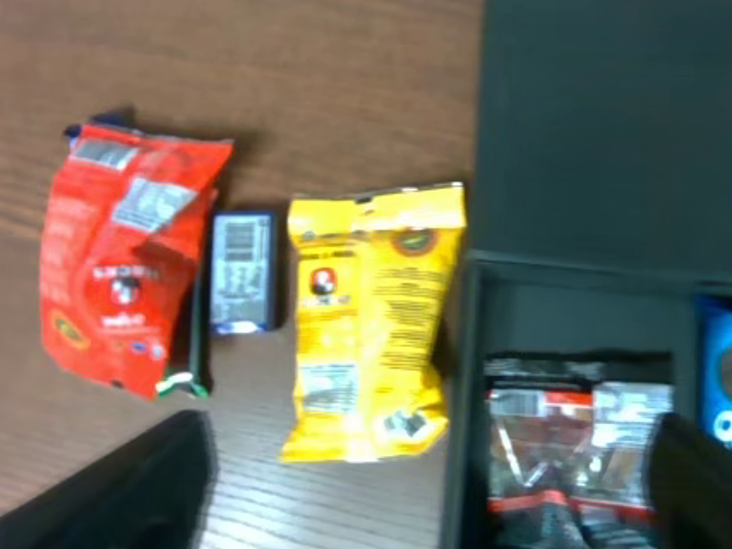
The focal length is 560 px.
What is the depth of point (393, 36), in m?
0.391
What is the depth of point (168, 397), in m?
0.361
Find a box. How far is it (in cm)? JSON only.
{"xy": [647, 199], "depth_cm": 30.7}
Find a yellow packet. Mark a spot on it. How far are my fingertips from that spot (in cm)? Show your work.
Where the fingertips would meet: at (419, 441), depth ≈ 9.5 cm
Yellow packet: at (376, 241), depth ≈ 33.9 cm
Forward = object depth − fingertip depth = 33.9 − 9.5 = 24.4 cm
Right of the fingertips ≈ -2.9 cm
Down from the fingertips ≈ -3.6 cm
Straight-line distance = √(forward² + right² + down²) = √(24.4² + (-2.9)² + (-3.6)²) = 24.8 cm
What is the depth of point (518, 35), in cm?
38.6
